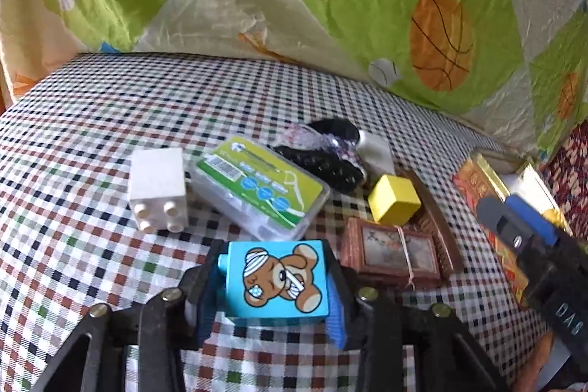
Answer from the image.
**Suppose the yellow cube at column 393, row 199 gets flicked horizontally so it leaves the picture as soon as possible. Does it go left or right?
A) right
B) left**
A

**Looking from the bottom of the picture upward, is the bandaged bear seen later than the white toy brick at column 158, row 190?
A) no
B) yes**
A

**If something is placed just left of the white toy brick at column 158, row 190 in the picture, is it on the side of the white toy brick at column 158, row 190 that faces the bandaged bear?
A) yes
B) no**
B

**If this image were projected onto a thin translucent screen, which side of the yellow cube at column 393, row 199 would the bandaged bear seem to be on, right or left, to someone standing behind the screen?
A) left
B) right**
B

**Which way should a virtual pan shift the view, right or left, so that the brown framed box at column 390, row 251 drifts toward the edge?
A) right
B) left**
B

**Starting at the middle of the photo, does the path to the brown framed box at column 390, row 251 head away from or towards the right border?
A) away from
B) towards**
B

